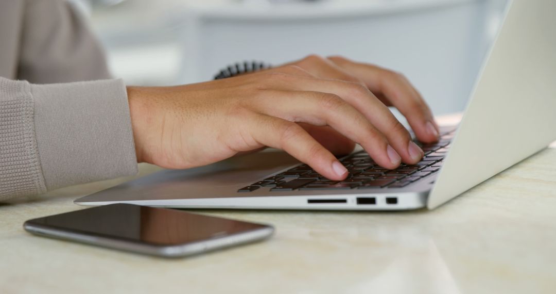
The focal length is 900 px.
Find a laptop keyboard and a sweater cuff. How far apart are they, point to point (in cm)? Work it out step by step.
Laptop keyboard: pixel (361, 172), depth ~ 61.3 cm
Sweater cuff: pixel (83, 132), depth ~ 65.7 cm
Gap across the image ~ 20.1 cm
Depth gap = 65.7 - 61.3 = 4.4 cm
Straight-line distance = sqrt(gap across the image**2 + depth gap**2) = sqrt(20.1**2 + 4.4**2) = 20.6 cm
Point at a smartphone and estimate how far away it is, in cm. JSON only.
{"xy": [148, 230], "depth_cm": 48.4}
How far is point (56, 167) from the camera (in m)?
0.65
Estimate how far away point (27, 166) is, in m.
0.64
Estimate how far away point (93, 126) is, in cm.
65.9
